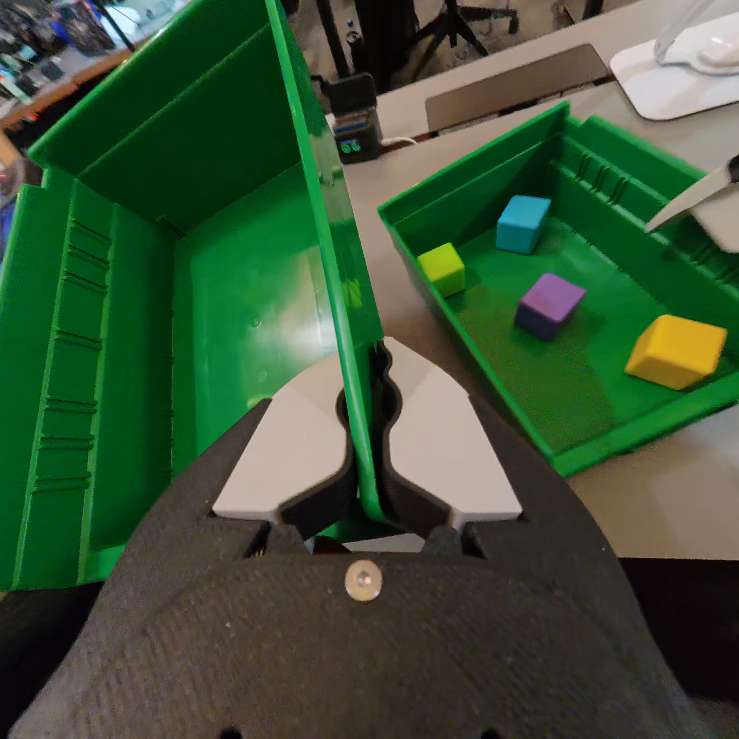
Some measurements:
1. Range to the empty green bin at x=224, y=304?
0.26 meters.
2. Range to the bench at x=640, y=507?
0.25 meters.
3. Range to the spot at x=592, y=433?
0.27 meters.
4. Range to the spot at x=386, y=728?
0.04 meters.
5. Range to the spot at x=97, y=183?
0.24 meters.
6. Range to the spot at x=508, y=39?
1.73 meters.
